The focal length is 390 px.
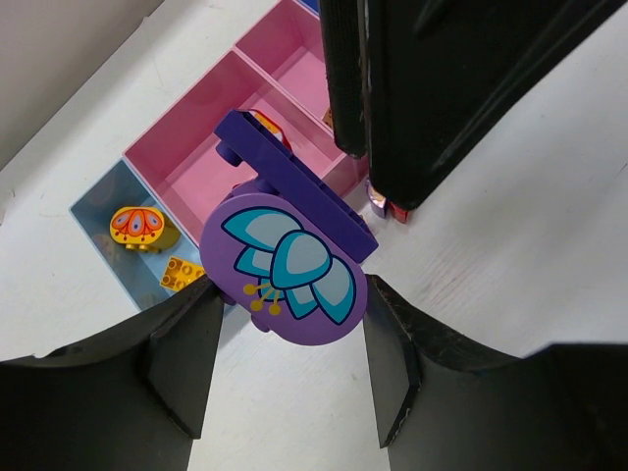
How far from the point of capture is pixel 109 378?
0.214 ft

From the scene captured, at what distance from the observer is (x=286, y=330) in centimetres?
13.6

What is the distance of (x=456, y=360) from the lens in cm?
6.6

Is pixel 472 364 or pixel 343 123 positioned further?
pixel 343 123

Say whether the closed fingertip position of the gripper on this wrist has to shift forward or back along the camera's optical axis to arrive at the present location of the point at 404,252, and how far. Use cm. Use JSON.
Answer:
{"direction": "forward", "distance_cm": 21.0}

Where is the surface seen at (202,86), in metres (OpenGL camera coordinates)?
(-0.102, 0.149, -0.375)

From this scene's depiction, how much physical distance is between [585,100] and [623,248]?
14.2 centimetres

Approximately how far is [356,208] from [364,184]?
1.01 inches

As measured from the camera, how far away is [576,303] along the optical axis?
31.8cm

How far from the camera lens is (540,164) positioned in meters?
0.351

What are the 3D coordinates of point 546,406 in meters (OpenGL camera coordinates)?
(0.024, -0.017, -0.039)

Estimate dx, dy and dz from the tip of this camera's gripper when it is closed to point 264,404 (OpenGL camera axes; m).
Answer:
(-0.034, -0.137, -0.206)

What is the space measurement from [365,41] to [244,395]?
34.9 cm

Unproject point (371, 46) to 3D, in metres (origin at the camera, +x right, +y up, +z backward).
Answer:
(0.012, 0.037, -0.074)

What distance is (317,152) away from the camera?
399 mm

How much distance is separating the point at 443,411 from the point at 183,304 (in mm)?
75

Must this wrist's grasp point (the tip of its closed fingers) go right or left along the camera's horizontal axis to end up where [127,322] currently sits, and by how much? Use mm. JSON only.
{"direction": "left", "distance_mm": 40}

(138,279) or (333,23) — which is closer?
(333,23)

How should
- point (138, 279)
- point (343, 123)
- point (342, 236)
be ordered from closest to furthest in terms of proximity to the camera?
1. point (342, 236)
2. point (343, 123)
3. point (138, 279)

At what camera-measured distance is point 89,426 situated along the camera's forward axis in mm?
61

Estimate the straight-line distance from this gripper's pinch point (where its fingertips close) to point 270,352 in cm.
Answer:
23.7

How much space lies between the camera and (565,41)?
0.226 ft

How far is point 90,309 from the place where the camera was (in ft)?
1.378

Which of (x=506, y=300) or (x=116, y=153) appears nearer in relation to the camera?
(x=506, y=300)

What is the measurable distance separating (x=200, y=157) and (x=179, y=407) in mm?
366

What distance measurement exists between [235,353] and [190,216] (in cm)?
14.4

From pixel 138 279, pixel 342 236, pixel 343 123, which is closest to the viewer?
pixel 342 236
